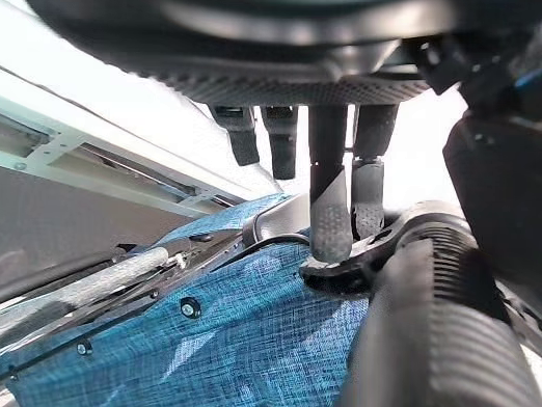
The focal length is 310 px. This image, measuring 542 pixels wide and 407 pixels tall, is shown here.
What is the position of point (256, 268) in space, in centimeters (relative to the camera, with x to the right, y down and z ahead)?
(-0.9, 4.3, 20.8)

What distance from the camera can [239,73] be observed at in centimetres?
6.0

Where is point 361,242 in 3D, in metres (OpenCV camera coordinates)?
(0.037, 0.016, 0.124)

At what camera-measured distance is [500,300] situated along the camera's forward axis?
0.197ft

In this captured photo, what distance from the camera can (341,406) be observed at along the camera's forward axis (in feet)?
0.164

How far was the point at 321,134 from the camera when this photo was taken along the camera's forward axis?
114 mm

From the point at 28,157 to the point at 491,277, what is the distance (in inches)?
15.79

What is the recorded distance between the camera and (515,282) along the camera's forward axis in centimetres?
6.5

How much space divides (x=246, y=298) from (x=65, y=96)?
252mm

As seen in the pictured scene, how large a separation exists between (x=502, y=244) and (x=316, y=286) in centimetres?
7.9

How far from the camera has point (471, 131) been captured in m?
0.057

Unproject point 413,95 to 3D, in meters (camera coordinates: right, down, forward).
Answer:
(0.036, -0.027, 0.076)

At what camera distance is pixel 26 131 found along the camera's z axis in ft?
1.031

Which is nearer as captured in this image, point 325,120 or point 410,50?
point 410,50

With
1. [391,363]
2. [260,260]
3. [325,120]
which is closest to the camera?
[391,363]

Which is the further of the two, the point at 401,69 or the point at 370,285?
the point at 370,285

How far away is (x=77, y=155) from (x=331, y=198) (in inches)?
13.31

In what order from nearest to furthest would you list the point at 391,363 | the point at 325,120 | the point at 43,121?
the point at 391,363
the point at 325,120
the point at 43,121

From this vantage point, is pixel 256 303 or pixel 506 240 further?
pixel 256 303

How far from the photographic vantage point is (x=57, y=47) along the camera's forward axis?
307 millimetres

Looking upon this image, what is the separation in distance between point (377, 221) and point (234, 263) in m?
0.119

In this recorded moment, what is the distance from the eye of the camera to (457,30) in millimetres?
48

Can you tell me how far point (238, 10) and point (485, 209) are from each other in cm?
6.0
